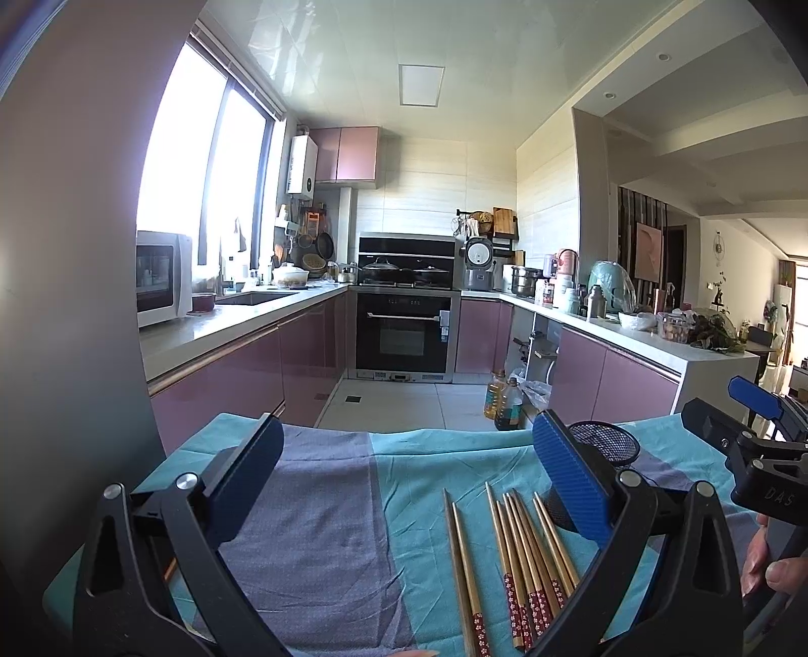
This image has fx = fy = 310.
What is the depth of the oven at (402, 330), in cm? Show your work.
True size: about 72.5 cm
Edge pixels: (400, 380), (404, 288)
Size in pixels = sqrt((404 - 400)^2 + (380 - 288)^2) = 92 px
Depth = focal length * true size / size in pixels = 310 * 72.5 / 92 = 244.3 cm
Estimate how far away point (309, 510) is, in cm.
22.9
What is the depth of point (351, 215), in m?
2.668
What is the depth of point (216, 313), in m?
0.829
